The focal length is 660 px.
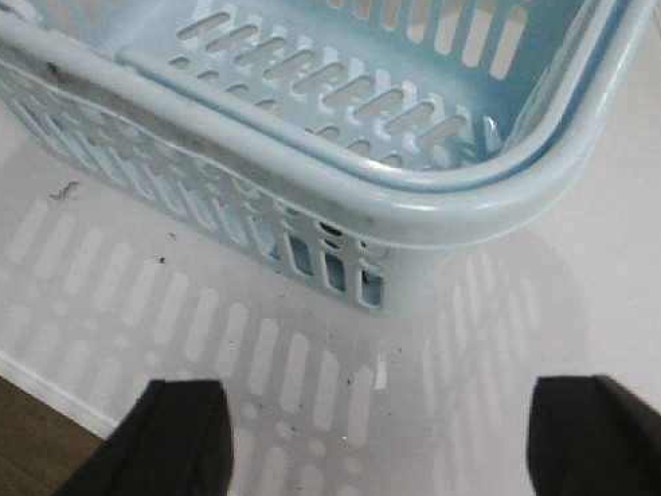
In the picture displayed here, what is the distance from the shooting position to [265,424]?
341 millimetres

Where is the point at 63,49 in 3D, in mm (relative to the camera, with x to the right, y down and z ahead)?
(-81, -60, 208)

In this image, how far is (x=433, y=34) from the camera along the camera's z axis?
1.310ft

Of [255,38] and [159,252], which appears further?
[255,38]

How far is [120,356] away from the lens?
35.7 cm

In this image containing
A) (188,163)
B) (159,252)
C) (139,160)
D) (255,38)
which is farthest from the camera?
(255,38)

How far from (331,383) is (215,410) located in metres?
0.250

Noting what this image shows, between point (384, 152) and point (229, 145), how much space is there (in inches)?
8.48

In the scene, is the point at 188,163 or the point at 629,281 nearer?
the point at 188,163

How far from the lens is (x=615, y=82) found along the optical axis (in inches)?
8.15

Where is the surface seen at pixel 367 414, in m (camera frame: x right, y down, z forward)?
(0.019, 0.086, 0.342)

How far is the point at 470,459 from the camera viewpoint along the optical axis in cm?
33.2

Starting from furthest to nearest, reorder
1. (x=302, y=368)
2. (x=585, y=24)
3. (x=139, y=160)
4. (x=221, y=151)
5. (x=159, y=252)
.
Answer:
(x=159, y=252) > (x=302, y=368) > (x=139, y=160) > (x=585, y=24) > (x=221, y=151)

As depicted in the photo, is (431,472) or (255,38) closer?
(431,472)

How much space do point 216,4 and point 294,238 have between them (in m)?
0.225

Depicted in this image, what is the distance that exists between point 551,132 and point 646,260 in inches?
8.76

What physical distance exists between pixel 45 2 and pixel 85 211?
117 millimetres

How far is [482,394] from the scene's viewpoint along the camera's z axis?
1.137ft

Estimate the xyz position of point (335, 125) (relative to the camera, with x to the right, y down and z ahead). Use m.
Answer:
(0.003, -0.076, 0.410)

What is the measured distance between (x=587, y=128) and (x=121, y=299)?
0.267m

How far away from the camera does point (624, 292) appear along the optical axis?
37.2cm

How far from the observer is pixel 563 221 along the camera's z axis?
39.2 cm

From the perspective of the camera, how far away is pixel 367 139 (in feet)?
1.330
